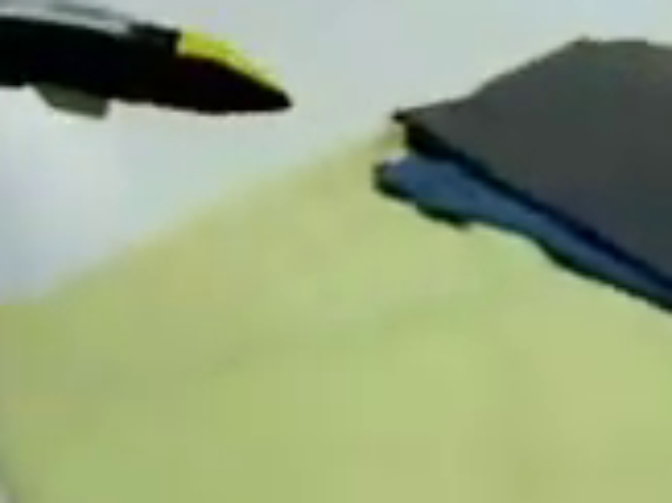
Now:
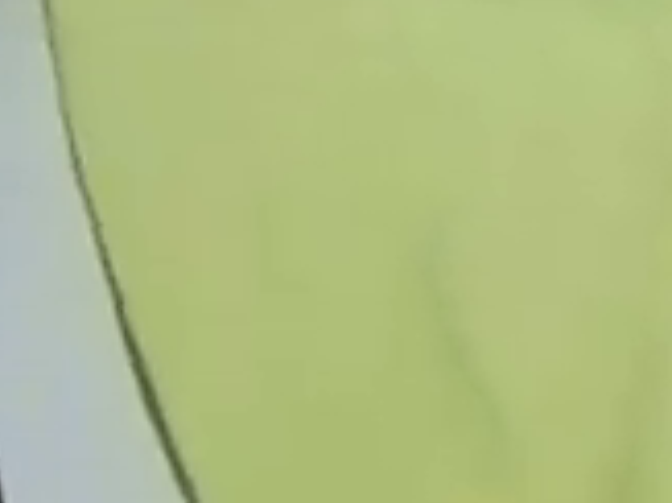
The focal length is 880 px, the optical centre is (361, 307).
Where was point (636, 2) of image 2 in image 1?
[488, 298]
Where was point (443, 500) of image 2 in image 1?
out of view
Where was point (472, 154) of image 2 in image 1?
out of view
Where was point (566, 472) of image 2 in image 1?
out of view
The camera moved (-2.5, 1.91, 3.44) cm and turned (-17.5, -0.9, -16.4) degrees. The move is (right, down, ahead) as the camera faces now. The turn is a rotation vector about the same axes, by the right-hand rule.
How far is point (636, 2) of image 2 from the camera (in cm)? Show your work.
Same point in image 1: (488, 298)
Lens distortion: too large to triangulate
Estimated depth ≈ 26.5 cm
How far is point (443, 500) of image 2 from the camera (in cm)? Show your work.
Same point in image 1: out of view, so can't triangulate
Estimated depth ≈ 16.9 cm
